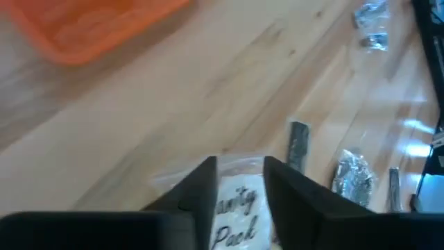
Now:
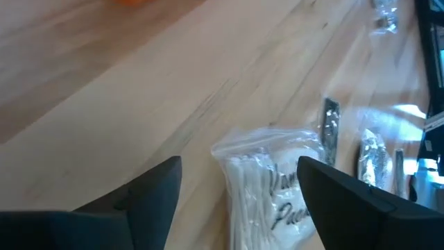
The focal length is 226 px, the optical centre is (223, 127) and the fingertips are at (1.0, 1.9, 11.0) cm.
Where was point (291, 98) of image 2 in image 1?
[249, 125]
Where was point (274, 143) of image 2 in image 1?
[218, 170]
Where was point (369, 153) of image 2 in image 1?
[347, 173]
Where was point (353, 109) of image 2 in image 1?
[330, 129]
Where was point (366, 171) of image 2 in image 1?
[342, 192]
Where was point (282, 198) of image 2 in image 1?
[219, 222]
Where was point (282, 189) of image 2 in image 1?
[218, 214]
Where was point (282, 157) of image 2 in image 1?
[223, 184]
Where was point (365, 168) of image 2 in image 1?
[342, 188]
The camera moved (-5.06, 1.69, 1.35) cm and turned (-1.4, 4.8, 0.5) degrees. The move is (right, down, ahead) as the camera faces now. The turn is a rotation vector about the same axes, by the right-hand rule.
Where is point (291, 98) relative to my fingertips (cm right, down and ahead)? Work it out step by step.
Match in image 1: (249, 125)
Lens distortion: small
Corrected for the turn = (249, 125) rotated by (1.4, -4.8, -0.5) degrees = (230, 119)
Disparity in x = 230 - 291 = -61 px
Pixels from centre = 230 - 223 = 7 px
Depth = (focal length * move right - pixels from centre * move ahead) / disparity = (226 * (-5.06) - 7 * 1.35) / (-61) = (-1143.56 - 9.45) / (-61) = -1153.01 / (-61) = 18.9 cm
Right of the camera = (x - centre x) * depth / focal length = (291 - 223) * 18.9 / 226 = 5.7 cm
Down from the camera = (y - centre y) * depth / focal length = (98 - 127) * 18.9 / 226 = -2.4 cm
From the fingertips = (right, down, depth) - fingertips = (5.7, -2.4, 18.9) - (1.0, 1.9, 11.0) = (4.7, -4.3, 7.9) cm
Is that point where the fingertips would close? no
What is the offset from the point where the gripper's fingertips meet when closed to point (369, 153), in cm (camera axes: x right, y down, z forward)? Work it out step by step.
Match in image 1: (347, 173)
Lens distortion: small
Corrected for the turn = (347, 173) rotated by (1.4, -4.8, -0.5) degrees = (323, 165)
Disparity in x = 323 - 369 = -46 px
Pixels from centre = 323 - 223 = 100 px
Depth = (focal length * move right - pixels from centre * move ahead) / disparity = (226 * (-5.06) - 100 * 1.35) / (-46) = (-1143.56 - 135) / (-46) = -1278.56 / (-46) = 27.8 cm
Right of the camera ~ 18.2 cm
Down from the camera ~ 3.2 cm
From the fingertips = (right, down, depth) - fingertips = (18.2, 3.2, 27.8) - (1.0, 1.9, 11.0) = (17.2, 1.3, 16.8) cm
Is that point where the fingertips would close? no
